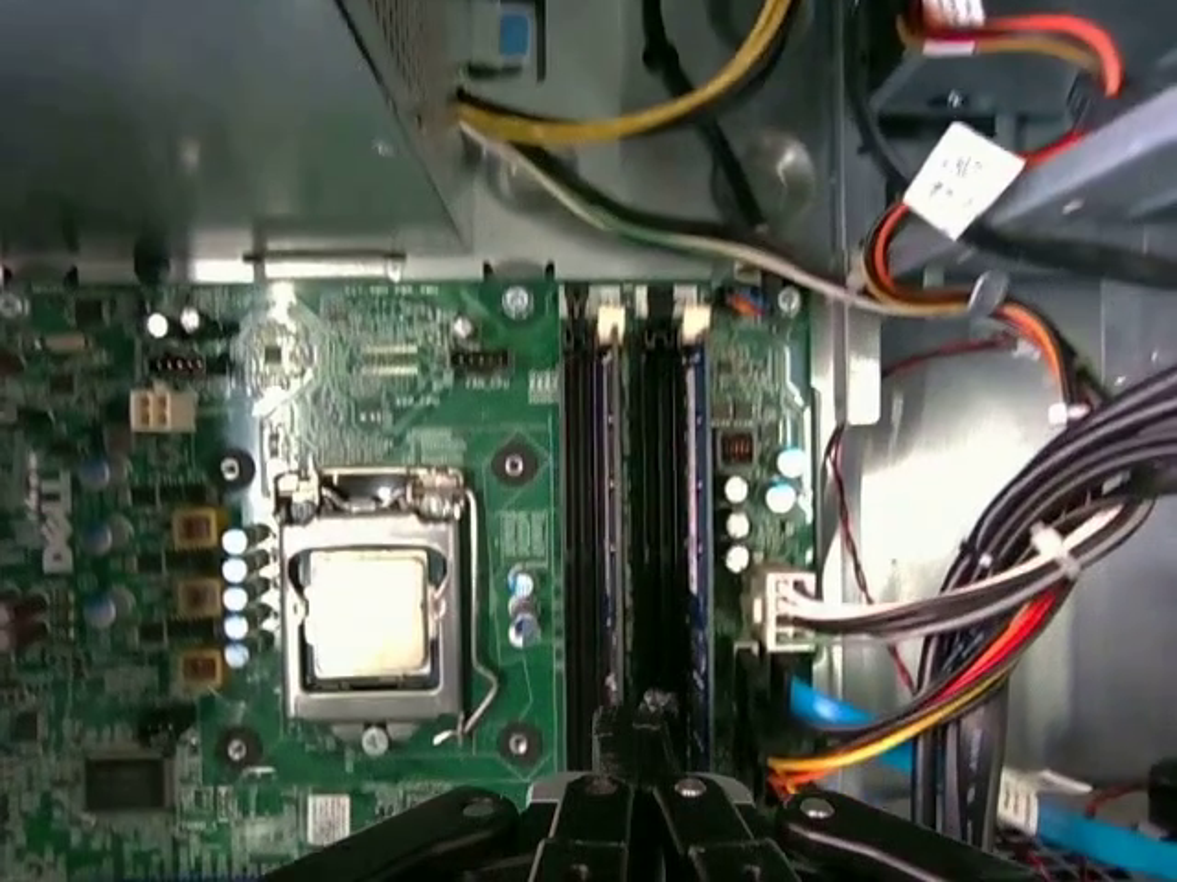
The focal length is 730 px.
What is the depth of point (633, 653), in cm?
19.0
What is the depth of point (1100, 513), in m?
0.14
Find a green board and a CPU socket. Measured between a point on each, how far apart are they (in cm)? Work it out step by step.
Green board: at (328, 375), depth ~ 19.3 cm
CPU socket: at (370, 541), depth ~ 18.9 cm
Difference in the image plane ~ 4.5 cm
Depth difference = 19.3 - 18.9 = 0.4 cm
Distance = sqrt(difference in the image plane**2 + depth difference**2) = sqrt(4.5**2 + 0.4**2) = 4.5 cm
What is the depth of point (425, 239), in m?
0.19
